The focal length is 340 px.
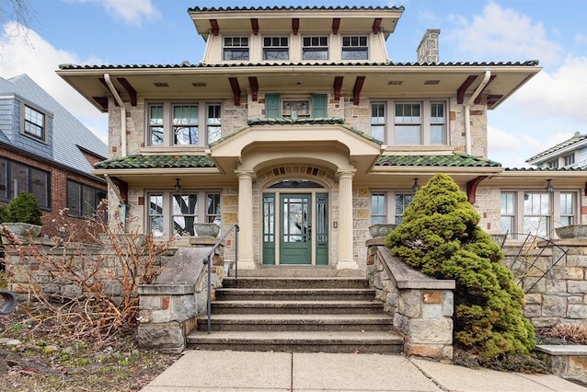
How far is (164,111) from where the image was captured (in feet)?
31.3

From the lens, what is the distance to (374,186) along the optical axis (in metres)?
9.06

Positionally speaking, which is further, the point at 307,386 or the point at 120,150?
the point at 120,150

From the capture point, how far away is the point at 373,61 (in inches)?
401

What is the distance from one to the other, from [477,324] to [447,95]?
6.91 metres

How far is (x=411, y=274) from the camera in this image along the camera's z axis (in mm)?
4607

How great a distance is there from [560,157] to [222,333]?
2357 centimetres

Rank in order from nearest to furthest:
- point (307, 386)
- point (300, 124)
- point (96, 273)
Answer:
point (307, 386)
point (96, 273)
point (300, 124)

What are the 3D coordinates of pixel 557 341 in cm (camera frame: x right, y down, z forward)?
(399, 221, 514)

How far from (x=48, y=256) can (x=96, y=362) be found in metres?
2.25

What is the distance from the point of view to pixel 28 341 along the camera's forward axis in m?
4.55

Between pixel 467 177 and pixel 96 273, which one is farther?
pixel 467 177

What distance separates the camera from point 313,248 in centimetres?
870

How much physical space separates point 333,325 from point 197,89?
7.26m

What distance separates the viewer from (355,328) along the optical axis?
4936mm

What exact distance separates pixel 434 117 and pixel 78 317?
9387 mm

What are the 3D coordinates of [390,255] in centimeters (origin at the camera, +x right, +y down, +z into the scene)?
(149, 91, 519)

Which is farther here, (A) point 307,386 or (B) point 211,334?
(B) point 211,334

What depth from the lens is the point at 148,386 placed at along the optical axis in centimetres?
340

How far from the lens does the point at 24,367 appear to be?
3808 mm

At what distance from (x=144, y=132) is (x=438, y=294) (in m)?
8.44

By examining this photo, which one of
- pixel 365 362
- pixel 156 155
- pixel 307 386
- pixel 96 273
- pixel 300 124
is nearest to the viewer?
pixel 307 386

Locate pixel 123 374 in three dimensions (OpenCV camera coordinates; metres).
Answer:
(-1.85, 1.95, 3.70)
